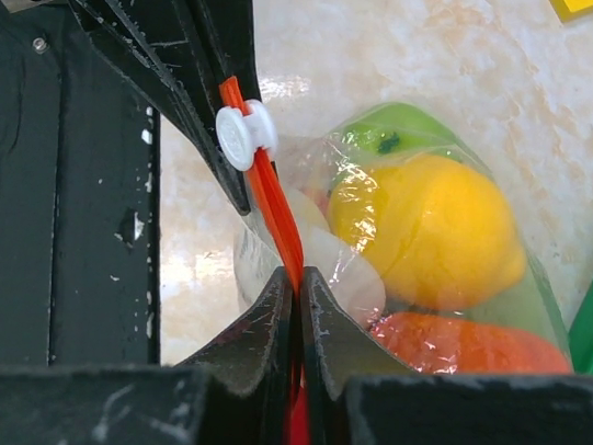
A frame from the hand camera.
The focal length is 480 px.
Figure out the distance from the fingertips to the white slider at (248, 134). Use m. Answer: Close to 0.053 m.
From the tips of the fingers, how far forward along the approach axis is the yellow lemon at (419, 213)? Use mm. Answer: 38 mm or so.
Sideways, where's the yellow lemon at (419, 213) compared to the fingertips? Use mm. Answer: Just about 46 mm to the right.
